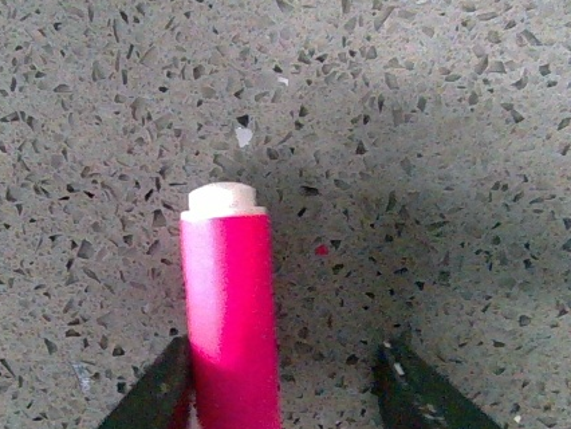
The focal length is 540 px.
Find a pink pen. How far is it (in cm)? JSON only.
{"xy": [224, 227], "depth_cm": 8.3}
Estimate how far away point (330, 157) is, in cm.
9.9
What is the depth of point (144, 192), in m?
0.100
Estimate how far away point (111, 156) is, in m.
0.100
